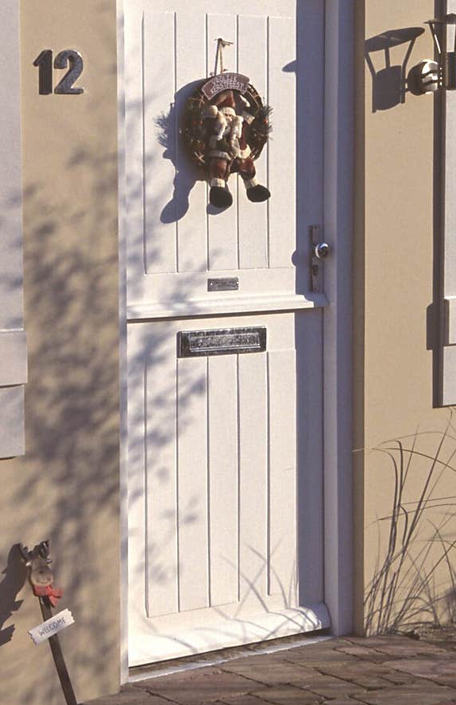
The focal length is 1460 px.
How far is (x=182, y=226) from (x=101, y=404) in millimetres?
766

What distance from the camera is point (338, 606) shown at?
5.91 m

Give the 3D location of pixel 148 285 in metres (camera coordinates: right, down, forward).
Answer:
(-0.30, -0.25, 5.38)

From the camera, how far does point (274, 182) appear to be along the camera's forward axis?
222 inches

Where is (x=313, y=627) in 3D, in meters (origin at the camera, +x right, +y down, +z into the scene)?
(0.34, 1.10, 5.89)

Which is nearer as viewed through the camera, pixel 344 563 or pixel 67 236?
pixel 67 236

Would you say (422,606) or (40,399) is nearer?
(40,399)

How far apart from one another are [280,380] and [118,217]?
103cm

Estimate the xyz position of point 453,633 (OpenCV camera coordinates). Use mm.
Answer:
(926, 1153, 6041)

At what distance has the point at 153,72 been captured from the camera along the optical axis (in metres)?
5.30

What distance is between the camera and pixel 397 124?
5.78 metres

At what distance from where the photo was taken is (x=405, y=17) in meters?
5.76

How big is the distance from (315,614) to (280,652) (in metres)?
0.28

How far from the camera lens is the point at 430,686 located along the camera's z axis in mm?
5313

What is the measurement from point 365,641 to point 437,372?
1.12 meters

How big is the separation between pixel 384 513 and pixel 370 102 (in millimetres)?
1646

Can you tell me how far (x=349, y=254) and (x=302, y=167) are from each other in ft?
1.31

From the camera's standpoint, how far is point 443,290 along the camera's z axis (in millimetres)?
5963

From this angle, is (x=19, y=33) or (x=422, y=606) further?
(x=422, y=606)

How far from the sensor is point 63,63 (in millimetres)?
4917

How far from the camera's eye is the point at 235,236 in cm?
558
